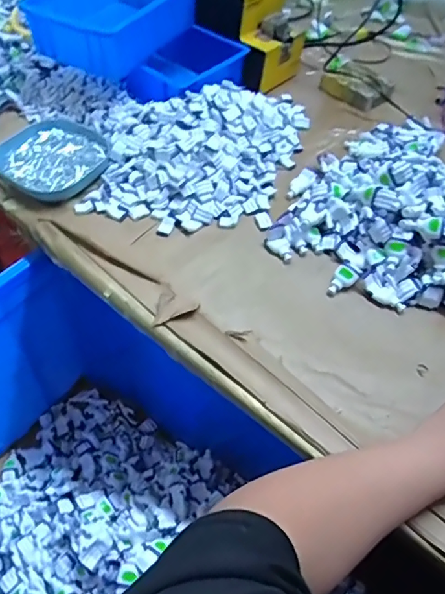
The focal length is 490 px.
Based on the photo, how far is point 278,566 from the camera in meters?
0.260

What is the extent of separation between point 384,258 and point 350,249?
4.5 centimetres

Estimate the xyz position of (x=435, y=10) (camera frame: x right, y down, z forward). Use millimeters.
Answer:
(479, -644, 1165)

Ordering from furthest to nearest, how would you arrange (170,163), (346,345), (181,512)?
(170,163)
(181,512)
(346,345)

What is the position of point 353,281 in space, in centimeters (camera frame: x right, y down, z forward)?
(15.5, -1.8, 58.7)

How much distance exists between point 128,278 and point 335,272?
0.814 feet

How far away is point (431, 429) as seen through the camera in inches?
17.27

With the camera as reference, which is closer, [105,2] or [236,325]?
[236,325]

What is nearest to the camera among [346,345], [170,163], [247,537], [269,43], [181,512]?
[247,537]

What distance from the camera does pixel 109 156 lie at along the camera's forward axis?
0.698 m

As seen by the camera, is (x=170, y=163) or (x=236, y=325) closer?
(x=236, y=325)

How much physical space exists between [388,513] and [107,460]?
0.488 meters

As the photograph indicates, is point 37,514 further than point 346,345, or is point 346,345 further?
point 37,514

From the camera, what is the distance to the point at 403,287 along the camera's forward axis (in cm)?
58.8

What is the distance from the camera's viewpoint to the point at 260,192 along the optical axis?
686 mm

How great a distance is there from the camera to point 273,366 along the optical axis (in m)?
0.515

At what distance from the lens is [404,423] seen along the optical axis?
0.473 meters

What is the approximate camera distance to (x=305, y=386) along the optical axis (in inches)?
19.70

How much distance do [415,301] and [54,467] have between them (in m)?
0.593

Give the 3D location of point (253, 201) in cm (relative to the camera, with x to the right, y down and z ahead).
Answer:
(4.2, -12.8, 67.4)

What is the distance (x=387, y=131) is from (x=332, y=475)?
22.79 inches

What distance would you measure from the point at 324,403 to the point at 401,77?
0.782 m

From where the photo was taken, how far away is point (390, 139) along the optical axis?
771mm
